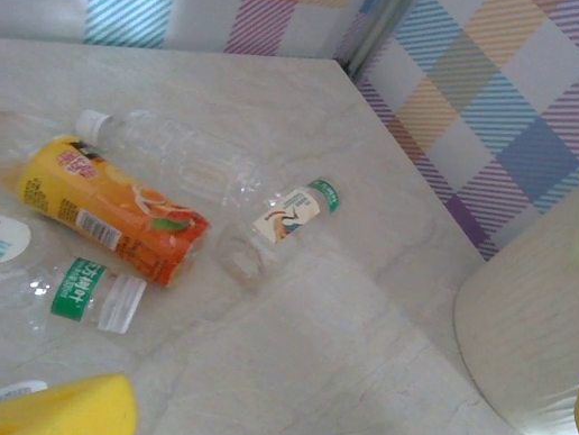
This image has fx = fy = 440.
If a pan meant to centre the orange juice bottle at <57, 175> went the wrong way, which edge of the view would the orange juice bottle at <57, 175> drift toward, left or right? left
From the viewpoint of someone looking back toward the camera, is the orange juice bottle at <57, 175> on their left or right? right
